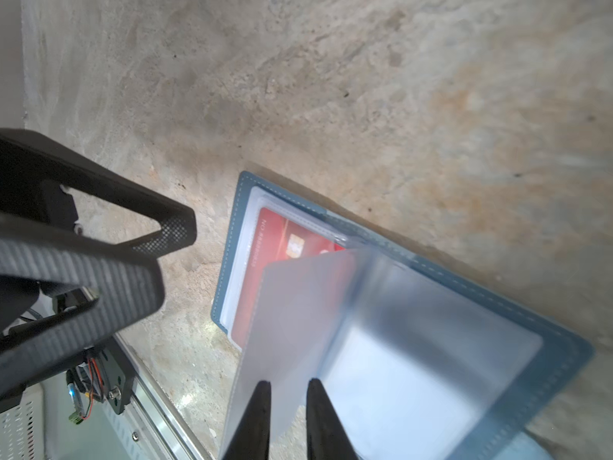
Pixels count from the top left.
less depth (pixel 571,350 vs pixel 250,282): pixel 571,350
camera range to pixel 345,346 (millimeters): 124
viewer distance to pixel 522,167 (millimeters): 98
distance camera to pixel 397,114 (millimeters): 115
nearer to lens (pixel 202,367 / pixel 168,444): pixel 202,367
